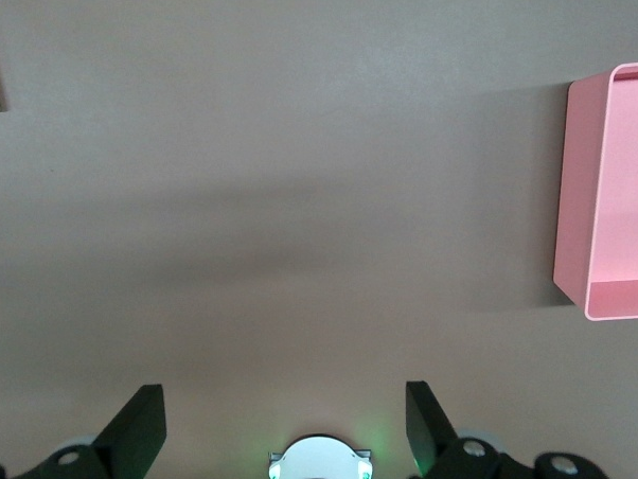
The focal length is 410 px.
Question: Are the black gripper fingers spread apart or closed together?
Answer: The fingers are spread wide apart.

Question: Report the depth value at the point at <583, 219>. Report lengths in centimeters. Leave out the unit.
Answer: 54.1

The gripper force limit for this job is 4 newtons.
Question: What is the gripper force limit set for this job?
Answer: 4 newtons

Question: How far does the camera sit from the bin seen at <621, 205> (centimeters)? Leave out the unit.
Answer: 59.6

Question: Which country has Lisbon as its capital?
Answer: Lisbon is the capital of Portugal.

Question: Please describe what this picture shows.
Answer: A mostly bare grey surface is seen from above, with a pink container partly in view on the right and two black gripper fingers at the bottom.

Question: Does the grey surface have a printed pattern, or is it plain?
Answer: It is plain, with only soft shadows and light reflections on it.

